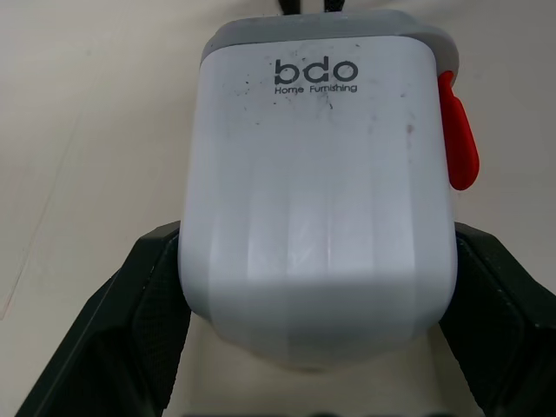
Is point [51, 221] located more distant from the camera compared to the red latch located at [458, 138]? Yes.
Is point [445, 69] located more distant from the camera compared to point [369, 305]? Yes.
Is point [8, 321] located more distant from the camera compared to the case located at [322, 174]? Yes.
Is point [368, 187] located more distant from the camera compared to point [32, 269]? No.
Depth of point [367, 27] from the viewer? Answer in centimeters. Digits only. 8.0
Say how far the case located at [322, 174] is from the red latch located at [458, 138]. Answer in centimeters. Digits only. 4.3
How far is point [369, 305] to point [8, 321]? Answer in centimeters. Digits only. 15.4
